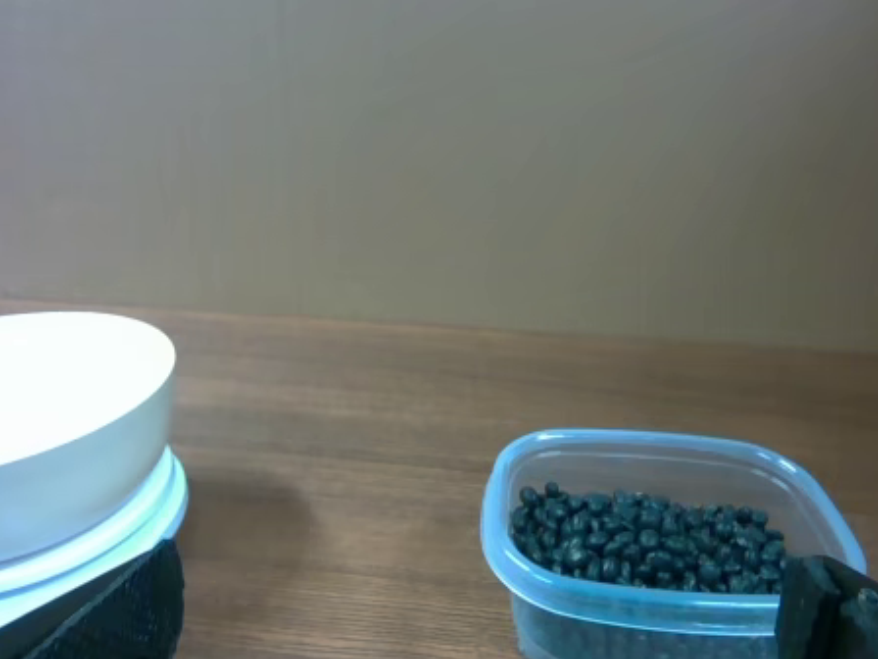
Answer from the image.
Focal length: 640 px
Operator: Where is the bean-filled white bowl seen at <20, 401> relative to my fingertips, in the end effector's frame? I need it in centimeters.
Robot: 27.7 to the left / 10.8 down / 24.9 forward
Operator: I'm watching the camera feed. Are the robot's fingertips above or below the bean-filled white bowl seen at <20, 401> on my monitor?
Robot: below
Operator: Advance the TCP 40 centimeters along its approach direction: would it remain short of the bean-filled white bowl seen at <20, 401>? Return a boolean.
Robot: false
